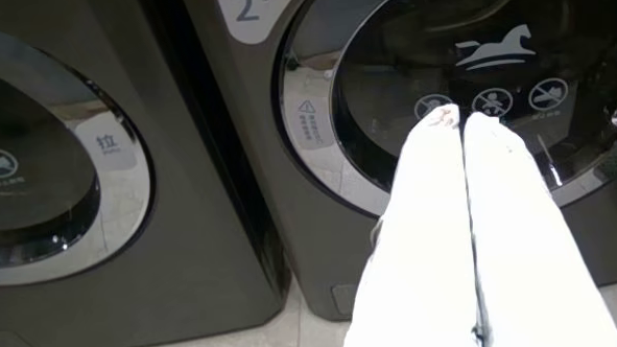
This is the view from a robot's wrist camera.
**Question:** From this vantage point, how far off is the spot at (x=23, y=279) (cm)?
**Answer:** Approx. 116.1 centimeters

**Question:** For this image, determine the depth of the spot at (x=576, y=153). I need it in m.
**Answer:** Approx. 0.973 meters

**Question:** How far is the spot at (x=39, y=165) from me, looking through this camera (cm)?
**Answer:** Approx. 98.7 centimeters

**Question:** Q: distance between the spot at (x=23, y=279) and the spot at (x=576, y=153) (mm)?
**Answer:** Approx. 890 millimeters

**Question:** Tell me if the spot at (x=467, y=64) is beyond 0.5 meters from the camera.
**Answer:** Yep

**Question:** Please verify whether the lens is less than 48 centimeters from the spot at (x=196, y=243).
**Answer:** Nope

